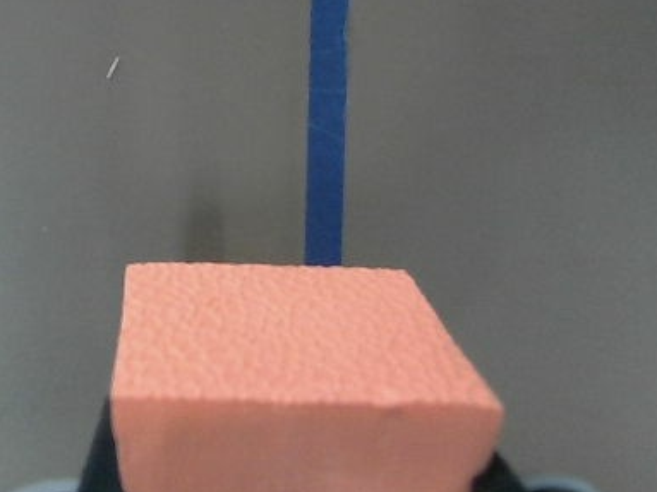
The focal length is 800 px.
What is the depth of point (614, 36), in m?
0.209
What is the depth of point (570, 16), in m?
0.208
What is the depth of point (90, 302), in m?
0.206
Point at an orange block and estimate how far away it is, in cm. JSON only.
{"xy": [302, 414], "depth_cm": 11.4}
